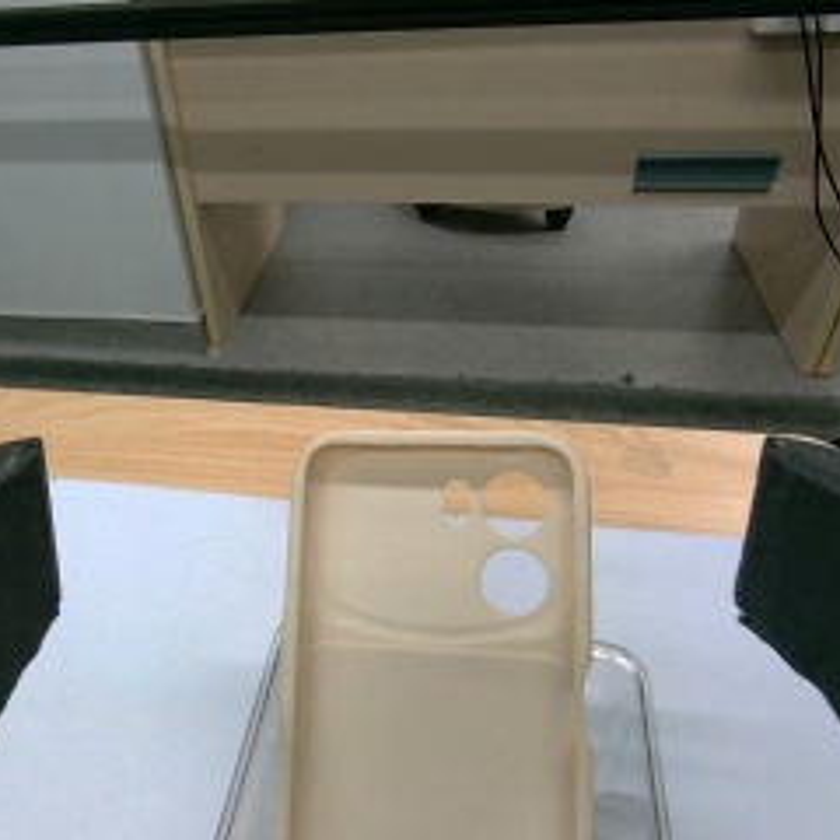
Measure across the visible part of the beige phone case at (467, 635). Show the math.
True size ≈ 8.0 cm
Opposite edges: (285, 635), (589, 635)
Size in pixels = 589 - 285 = 304 px
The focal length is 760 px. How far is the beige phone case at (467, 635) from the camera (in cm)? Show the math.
Depth = focal length * true size / size in pixels = 760 * 8.0 / 304 = 20.0 cm
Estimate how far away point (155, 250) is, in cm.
150.2
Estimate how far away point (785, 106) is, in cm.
113.1
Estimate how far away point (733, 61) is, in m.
1.110
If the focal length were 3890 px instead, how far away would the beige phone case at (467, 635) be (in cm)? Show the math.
Depth = focal length * true size / size in pixels = 3890 * 8.0 / 304 = 102.4 cm
